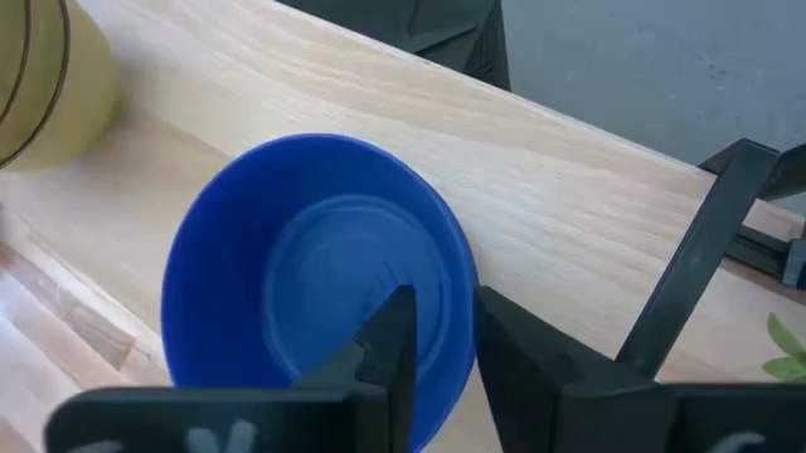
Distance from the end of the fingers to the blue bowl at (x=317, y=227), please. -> It measures 8.5 cm.
